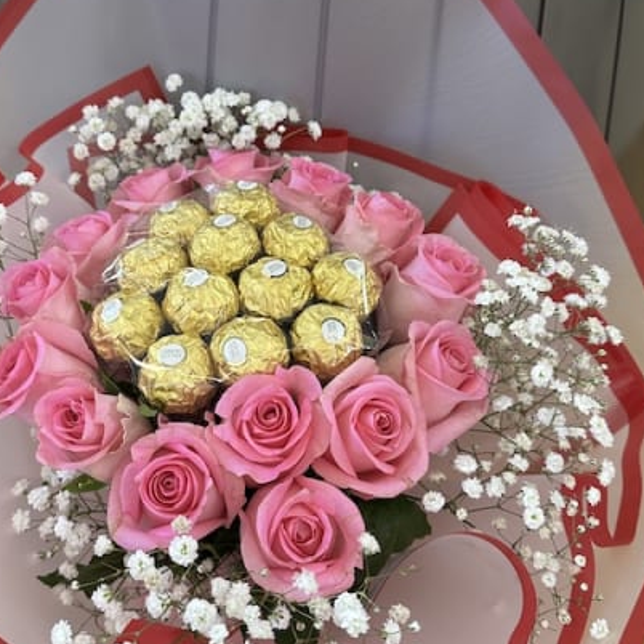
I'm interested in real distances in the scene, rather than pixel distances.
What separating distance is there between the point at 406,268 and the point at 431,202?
13cm

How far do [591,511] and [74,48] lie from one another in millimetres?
446

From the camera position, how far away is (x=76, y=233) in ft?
2.43

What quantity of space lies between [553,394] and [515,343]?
0.04m

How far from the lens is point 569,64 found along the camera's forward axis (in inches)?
36.4

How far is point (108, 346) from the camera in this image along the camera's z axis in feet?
2.18

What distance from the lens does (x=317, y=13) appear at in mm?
836

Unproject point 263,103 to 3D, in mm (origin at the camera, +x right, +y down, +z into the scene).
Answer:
(-38, -144, 823)

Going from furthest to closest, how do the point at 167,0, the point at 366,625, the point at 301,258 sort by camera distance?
the point at 167,0
the point at 301,258
the point at 366,625

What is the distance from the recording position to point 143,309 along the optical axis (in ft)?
2.18

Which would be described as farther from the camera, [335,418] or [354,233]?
[354,233]

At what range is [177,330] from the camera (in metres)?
0.67

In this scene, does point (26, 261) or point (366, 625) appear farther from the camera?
point (26, 261)

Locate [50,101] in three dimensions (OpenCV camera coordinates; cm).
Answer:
(-19, -15, 85)

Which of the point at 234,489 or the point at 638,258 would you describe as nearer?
the point at 234,489

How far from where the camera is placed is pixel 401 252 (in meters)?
0.74

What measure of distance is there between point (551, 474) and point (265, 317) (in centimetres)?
18

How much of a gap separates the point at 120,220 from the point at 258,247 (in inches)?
4.0

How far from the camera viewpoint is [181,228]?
724mm

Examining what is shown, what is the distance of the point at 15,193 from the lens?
776mm

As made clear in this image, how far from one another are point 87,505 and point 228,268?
151 millimetres

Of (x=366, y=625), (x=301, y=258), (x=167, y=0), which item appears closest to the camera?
(x=366, y=625)

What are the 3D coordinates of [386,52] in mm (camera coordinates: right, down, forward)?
(43, -179, 834)
